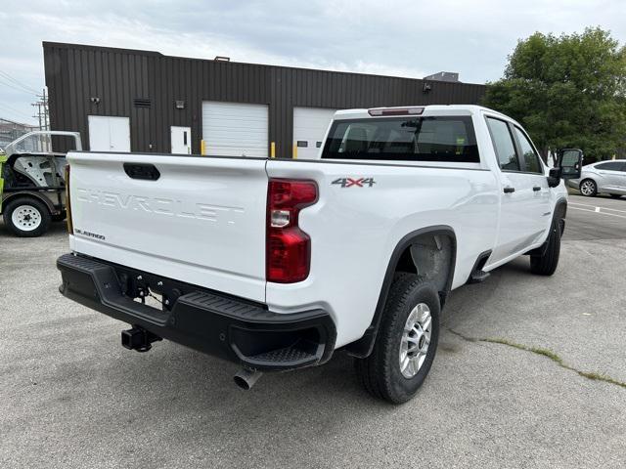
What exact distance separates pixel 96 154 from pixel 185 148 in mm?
18671

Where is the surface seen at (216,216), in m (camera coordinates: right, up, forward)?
(-0.45, 0.08, 2.24)

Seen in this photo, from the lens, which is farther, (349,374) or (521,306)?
(521,306)

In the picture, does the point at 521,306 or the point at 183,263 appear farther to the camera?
the point at 521,306

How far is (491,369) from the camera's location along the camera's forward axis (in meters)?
3.45

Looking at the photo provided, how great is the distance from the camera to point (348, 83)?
22.6 m

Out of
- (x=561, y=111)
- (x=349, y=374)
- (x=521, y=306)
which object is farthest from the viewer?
(x=561, y=111)

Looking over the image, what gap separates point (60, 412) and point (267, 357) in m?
1.50

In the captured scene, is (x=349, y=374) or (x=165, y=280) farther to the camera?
(x=349, y=374)

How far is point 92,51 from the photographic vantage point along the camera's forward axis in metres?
18.9

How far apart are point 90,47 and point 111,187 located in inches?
751

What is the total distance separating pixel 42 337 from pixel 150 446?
1.90 metres

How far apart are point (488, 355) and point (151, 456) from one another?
2523 mm

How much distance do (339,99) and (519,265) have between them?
678 inches

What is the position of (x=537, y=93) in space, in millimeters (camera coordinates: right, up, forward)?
(10610, 6680, 22734)

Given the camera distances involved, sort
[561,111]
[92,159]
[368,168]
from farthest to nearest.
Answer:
1. [561,111]
2. [92,159]
3. [368,168]

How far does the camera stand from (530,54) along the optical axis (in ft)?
76.4

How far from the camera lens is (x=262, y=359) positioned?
211 centimetres

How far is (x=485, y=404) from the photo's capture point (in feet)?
9.76

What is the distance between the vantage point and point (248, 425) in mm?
2707

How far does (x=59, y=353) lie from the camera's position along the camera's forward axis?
3.55 metres

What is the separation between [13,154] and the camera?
7.72 m

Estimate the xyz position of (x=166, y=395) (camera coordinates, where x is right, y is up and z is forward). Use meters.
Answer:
(-0.91, -1.01, 3.01)
